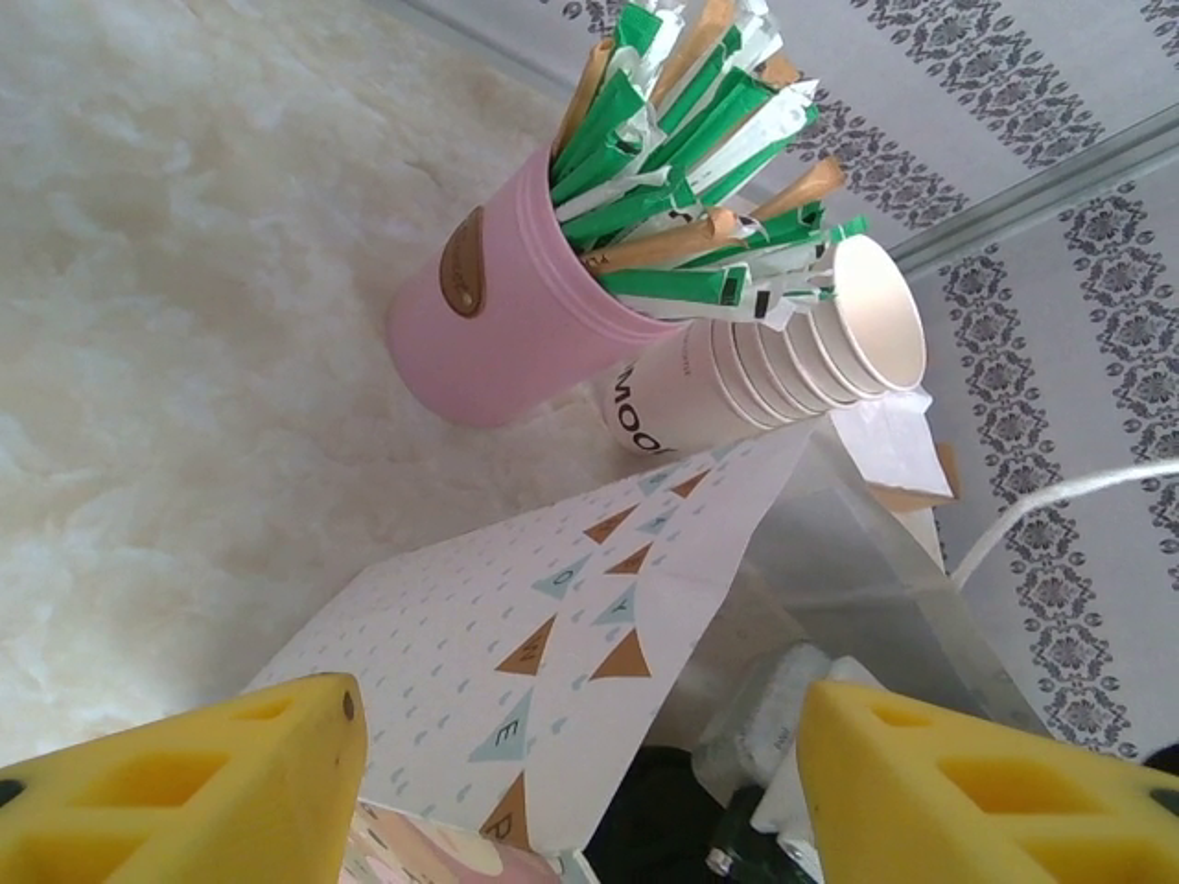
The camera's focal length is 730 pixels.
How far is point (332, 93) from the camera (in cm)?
43.5
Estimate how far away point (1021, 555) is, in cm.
75.8
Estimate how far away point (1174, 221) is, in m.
0.69
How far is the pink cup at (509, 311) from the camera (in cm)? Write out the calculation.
Actual span ≈ 9.4 cm
Opposite edges: (454, 236), (566, 387)
Span in pixels = √((566 - 454)² + (387 - 236)²) = 188 px
Distance from the camera = focal length × actual span / span in pixels = 730 × 9.4 / 188 = 36.5 cm
